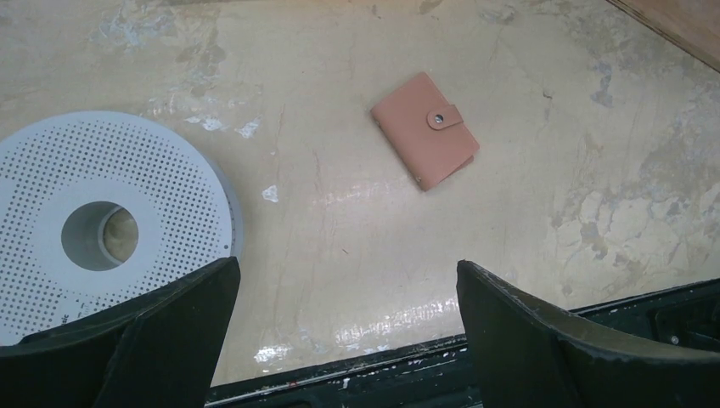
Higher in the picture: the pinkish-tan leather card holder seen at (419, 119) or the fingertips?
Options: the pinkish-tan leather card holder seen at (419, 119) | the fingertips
the pinkish-tan leather card holder seen at (419, 119)

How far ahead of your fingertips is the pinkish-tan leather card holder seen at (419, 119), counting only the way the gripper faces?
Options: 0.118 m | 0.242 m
0.242 m

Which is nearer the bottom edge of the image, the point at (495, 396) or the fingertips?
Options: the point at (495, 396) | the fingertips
the point at (495, 396)

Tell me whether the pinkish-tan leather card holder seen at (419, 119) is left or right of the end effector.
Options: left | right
right

